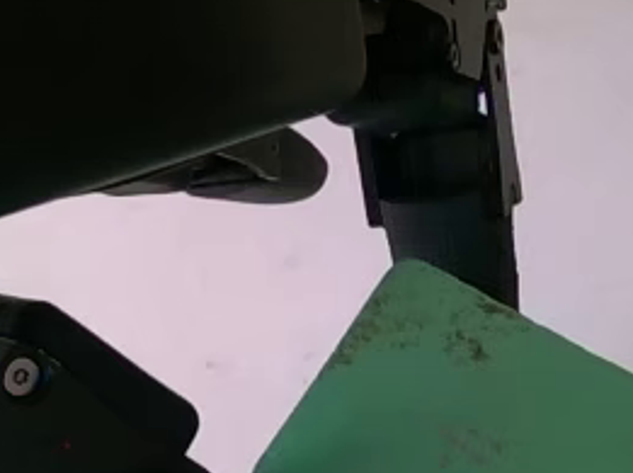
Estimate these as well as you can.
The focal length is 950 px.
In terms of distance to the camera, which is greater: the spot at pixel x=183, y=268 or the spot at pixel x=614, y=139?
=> spot at pixel x=614, y=139
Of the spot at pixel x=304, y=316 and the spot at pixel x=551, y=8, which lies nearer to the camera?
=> spot at pixel x=304, y=316
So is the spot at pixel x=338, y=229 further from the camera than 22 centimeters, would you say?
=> yes
